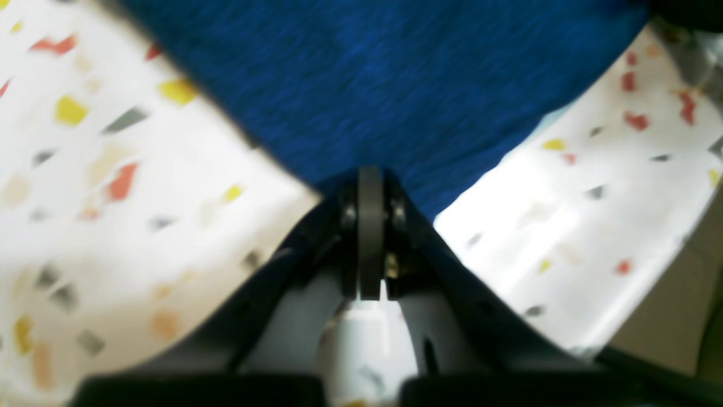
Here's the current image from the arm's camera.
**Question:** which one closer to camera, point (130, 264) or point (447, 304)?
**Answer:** Point (447, 304).

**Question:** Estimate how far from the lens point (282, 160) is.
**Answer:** About 119 mm.

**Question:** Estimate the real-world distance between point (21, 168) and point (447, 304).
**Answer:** About 152 mm.

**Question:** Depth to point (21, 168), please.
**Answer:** About 108 mm.

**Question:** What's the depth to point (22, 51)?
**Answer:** About 108 mm.

